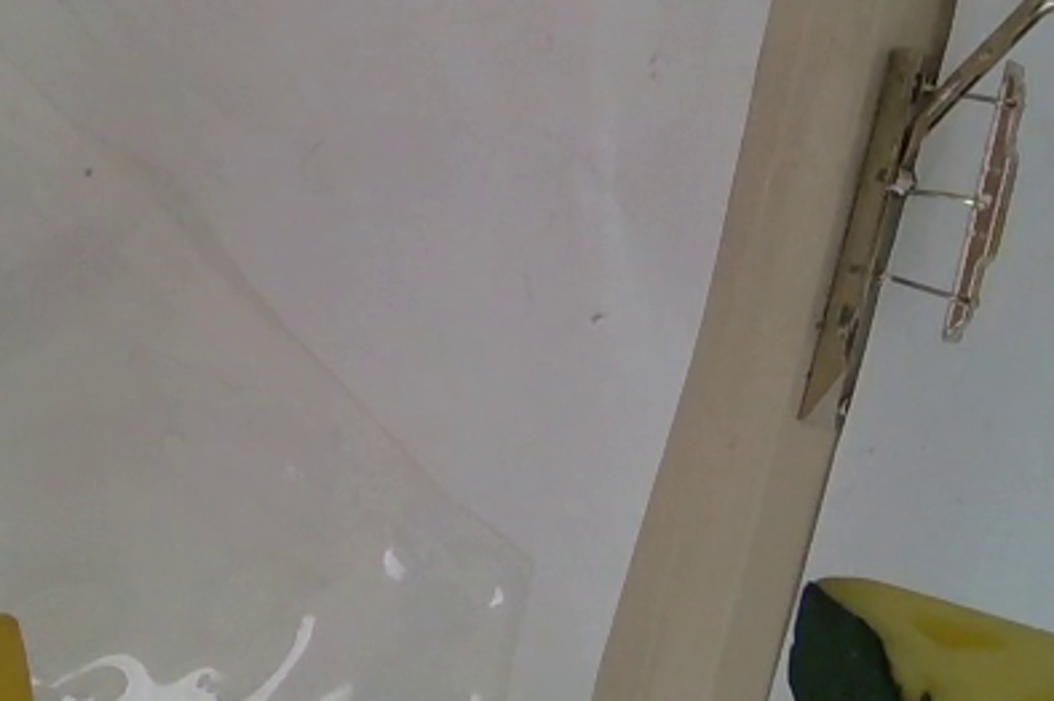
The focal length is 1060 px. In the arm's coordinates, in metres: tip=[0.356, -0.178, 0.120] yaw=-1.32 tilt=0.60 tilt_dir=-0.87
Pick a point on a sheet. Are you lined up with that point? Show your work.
Sheet: pixel (177, 84)
Spot straight below the gripper: (92, 349)
Offset right in the picture: about 0.018 m
Offset up in the picture: about 0.045 m
Picture right, in the arm's axes = (cos(yaw), sin(yaw)) = (cos(-1.32), sin(-1.32)) = (0.248, -0.969)
Picture up, in the arm's axes = (-sin(yaw), cos(yaw)) = (0.969, 0.248)
Move = offset right * picture right + offset up * picture up = 0.018 * (0.248, -0.969) + 0.045 * (0.969, 0.248) = (0.048, -0.006) m
New position = tip + move = (0.356, -0.178) + (0.048, -0.006) = (0.404, -0.184) m
Length of the move = sqrt(0.048^2 + (-0.006)^2) = 0.048 m
Lined up (within 0.02 m)? 0.048 >= 0.02, so no
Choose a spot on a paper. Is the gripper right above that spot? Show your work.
Paper: pixel (1052, 472)
Spot straight below the gripper: (92, 349)
Offset right in the picture: about 0.307 m
Offset up in the picture: about -0.095 m
Picture right, in the arm's axes = (cos(yaw), sin(yaw)) = (cos(-1.32), sin(-1.32)) = (0.248, -0.969)
Picture up, in the arm's axes = (-sin(yaw), cos(yaw)) = (0.969, 0.248)
Move = offset right * picture right + offset up * picture up = 0.307 * (0.248, -0.969) + (-0.095) * (0.969, 0.248) = (-0.016, -0.321) m
New position = tip + move = (0.356, -0.178) + (-0.016, -0.321) = (0.340, -0.499) m
Length of the move = sqrt((-0.016)^2 + (-0.321)^2) = 0.321 m
Lined up (within 0.02 m)? 0.321 >= 0.02, so no
